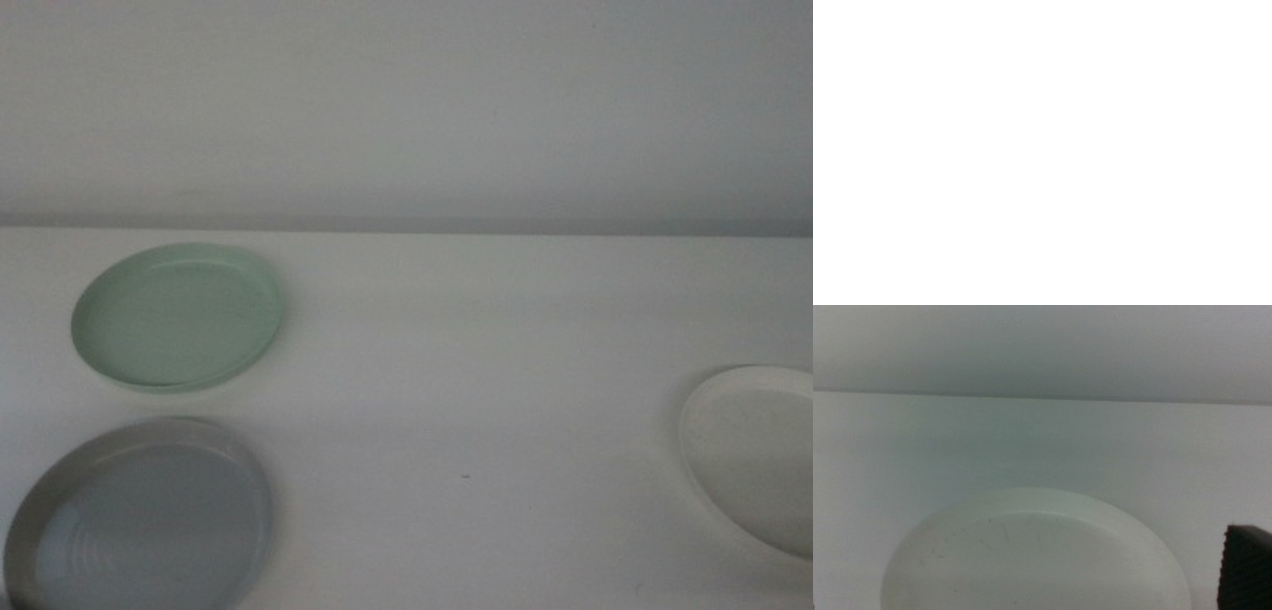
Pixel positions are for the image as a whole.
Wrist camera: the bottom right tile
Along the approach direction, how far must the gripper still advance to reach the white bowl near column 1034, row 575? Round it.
roughly 20 centimetres
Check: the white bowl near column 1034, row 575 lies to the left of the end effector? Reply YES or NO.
NO
